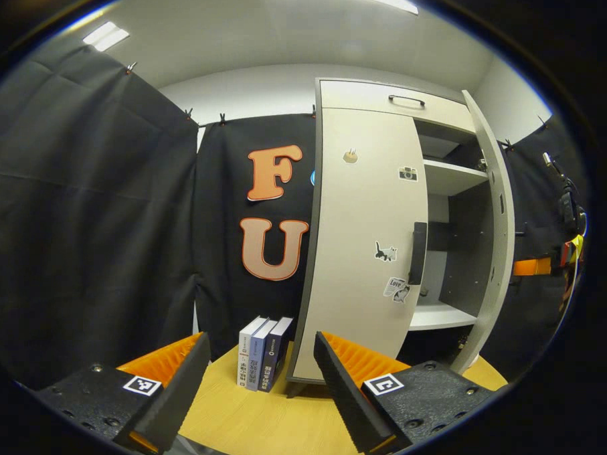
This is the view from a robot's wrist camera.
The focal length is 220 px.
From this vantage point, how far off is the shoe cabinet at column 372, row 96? 53.7cm
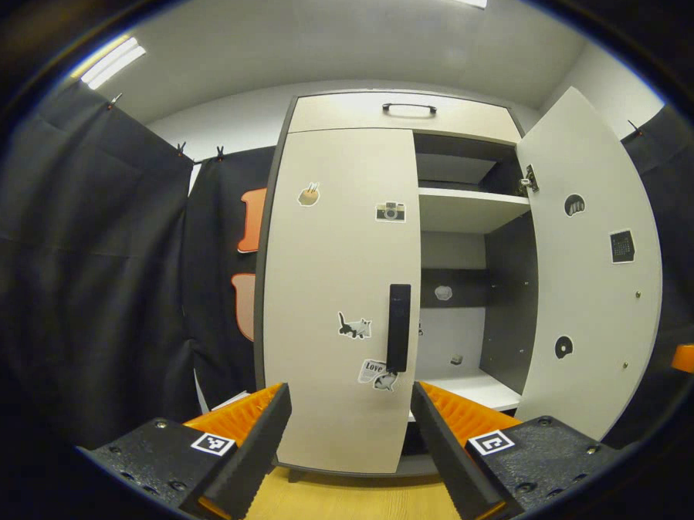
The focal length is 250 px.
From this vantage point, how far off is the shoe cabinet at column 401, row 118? 45.8cm
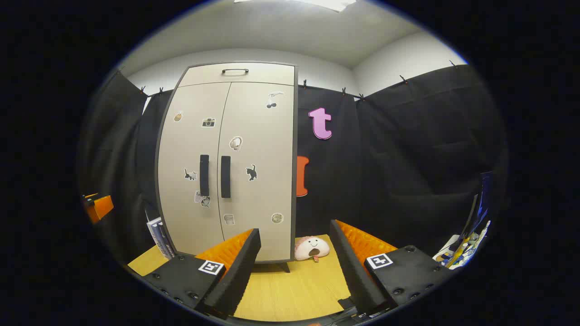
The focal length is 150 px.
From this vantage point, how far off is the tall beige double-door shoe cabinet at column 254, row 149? 48.1cm
